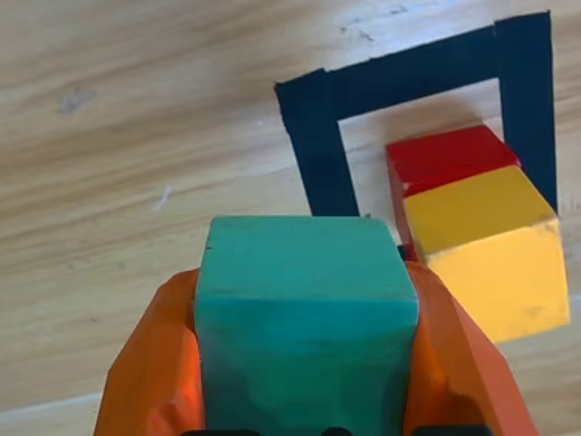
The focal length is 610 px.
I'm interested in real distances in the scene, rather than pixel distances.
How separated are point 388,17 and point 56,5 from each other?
121 millimetres

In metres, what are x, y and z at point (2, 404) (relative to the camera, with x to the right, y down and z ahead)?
(-0.153, 0.099, 0.309)

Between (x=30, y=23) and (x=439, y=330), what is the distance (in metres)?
0.191

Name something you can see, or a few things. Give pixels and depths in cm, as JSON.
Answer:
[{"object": "black tape square", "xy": [308, 133], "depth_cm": 24.6}, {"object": "teal-green cube", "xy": [303, 313], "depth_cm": 11.2}, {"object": "yellow cube", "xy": [490, 235], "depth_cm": 17.8}, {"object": "red cube", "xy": [451, 160], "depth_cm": 22.4}]

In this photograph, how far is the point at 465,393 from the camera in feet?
0.322

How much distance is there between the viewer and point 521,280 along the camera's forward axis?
7.28 inches

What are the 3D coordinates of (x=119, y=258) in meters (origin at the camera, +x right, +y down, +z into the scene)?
(-0.077, 0.019, 0.271)

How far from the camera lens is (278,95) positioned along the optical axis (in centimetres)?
23.9

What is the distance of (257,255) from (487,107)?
0.508 feet

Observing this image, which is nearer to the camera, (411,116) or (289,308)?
(289,308)

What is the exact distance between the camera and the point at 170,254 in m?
0.270

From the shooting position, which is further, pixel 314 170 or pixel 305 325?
pixel 314 170

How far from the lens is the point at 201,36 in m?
0.228

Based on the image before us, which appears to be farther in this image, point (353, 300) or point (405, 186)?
point (405, 186)

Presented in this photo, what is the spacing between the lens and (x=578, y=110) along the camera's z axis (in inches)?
9.63

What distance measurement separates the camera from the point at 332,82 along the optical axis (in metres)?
0.237

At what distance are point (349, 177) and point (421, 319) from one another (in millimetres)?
144

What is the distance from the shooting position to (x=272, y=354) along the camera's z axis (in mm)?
115
